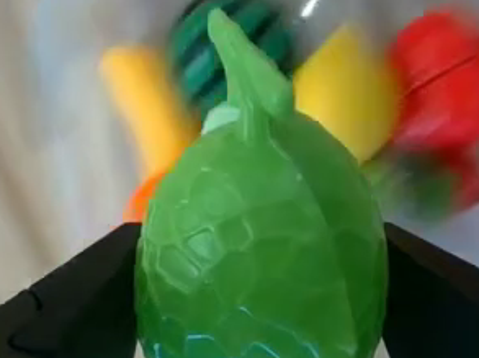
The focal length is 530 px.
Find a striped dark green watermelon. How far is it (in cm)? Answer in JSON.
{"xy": [252, 12], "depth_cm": 23.8}
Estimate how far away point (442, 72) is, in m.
0.206
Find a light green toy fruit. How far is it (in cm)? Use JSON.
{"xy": [264, 275], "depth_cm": 7.9}
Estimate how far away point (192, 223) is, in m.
0.083
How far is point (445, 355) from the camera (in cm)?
7.7
